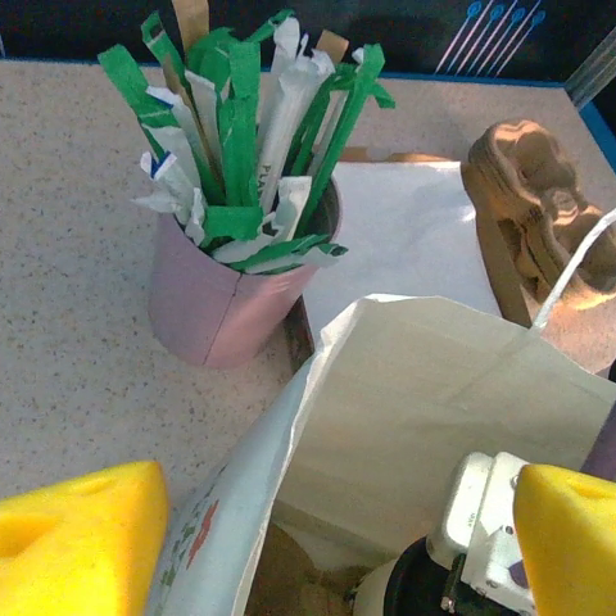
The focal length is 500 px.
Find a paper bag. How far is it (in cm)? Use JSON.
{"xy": [411, 385], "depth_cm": 20.8}
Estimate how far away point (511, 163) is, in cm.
50.9
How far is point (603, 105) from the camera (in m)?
0.777
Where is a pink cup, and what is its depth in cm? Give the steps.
Pixel: (213, 315)
Edges: (151, 278), (278, 324)
Size in pixels = sqrt((278 - 151)^2 + (324 - 278)^2) = 135 px
True size: about 8.8 cm
Depth = focal length * true size / size in pixels = 500 * 8.8 / 135 = 32.6 cm
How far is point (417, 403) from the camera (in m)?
0.218
